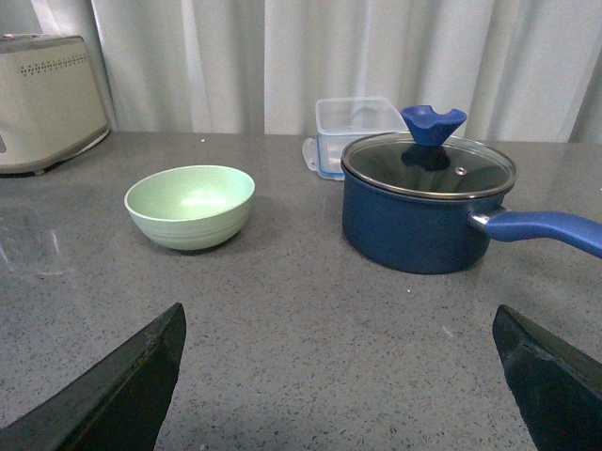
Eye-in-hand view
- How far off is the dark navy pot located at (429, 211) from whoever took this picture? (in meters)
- ~0.315 m.
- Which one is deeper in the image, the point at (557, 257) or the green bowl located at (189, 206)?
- The green bowl located at (189, 206).
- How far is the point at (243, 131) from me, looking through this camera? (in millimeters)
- ~756 mm.
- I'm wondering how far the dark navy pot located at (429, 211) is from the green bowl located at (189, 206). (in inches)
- ~10.8 in.
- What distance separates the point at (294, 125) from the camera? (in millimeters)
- ~737 mm.
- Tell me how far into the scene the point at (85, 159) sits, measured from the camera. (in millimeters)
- ~639 mm.
